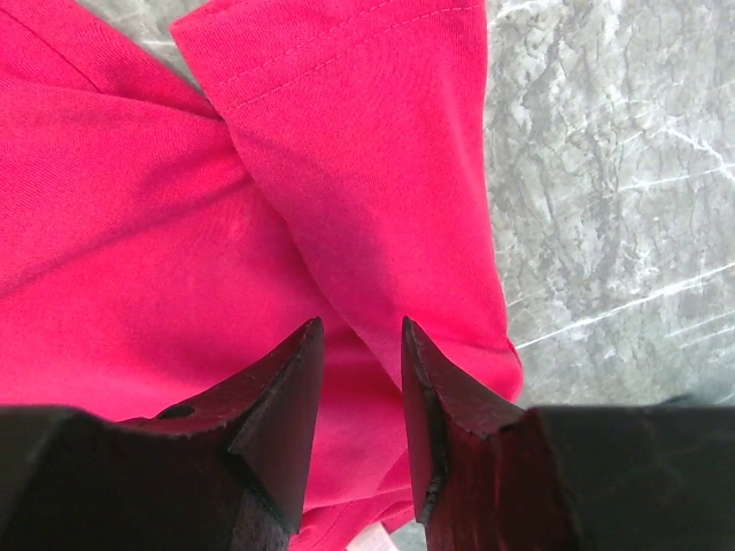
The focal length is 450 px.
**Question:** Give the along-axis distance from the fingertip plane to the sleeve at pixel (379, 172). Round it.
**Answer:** 3 centimeters

